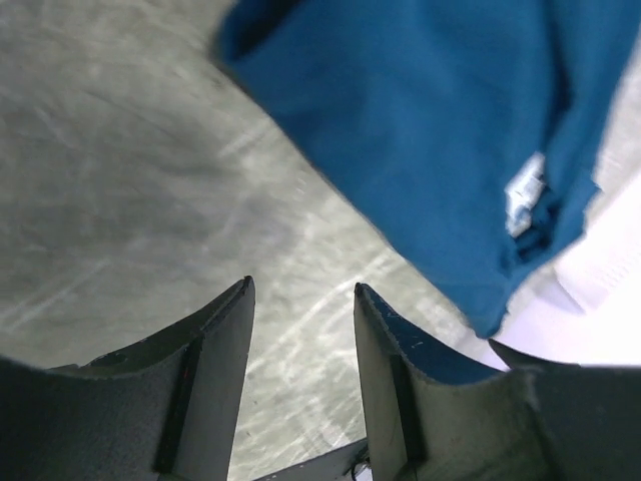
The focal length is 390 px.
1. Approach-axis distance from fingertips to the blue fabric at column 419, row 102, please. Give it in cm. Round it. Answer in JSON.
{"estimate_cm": 8}
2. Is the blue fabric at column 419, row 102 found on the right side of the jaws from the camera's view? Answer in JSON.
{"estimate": true}
